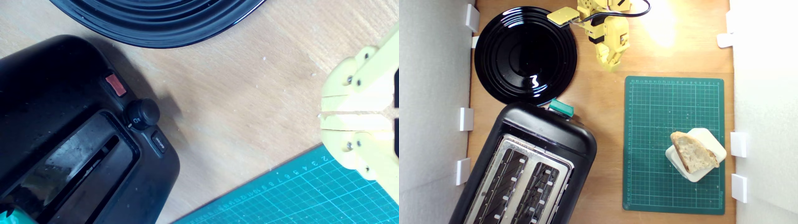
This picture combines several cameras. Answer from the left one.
- the knob at [143, 113] z-depth: 10.2 inches
- the surface at [377, 213] depth from viewpoint: 12.2 inches
- dist the surface at [176, 81] to the knob at [143, 113]: 3.0 inches
- distance from camera to the surface at [363, 41]: 8.5 inches
- the surface at [306, 51] distance to camera: 9.4 inches
- the surface at [105, 150]/the surface at [176, 81] farther from lens: The surface at [176, 81]
- estimated depth of the surface at [176, 108]: 13.2 inches
- the surface at [296, 132] distance from lens: 11.4 inches
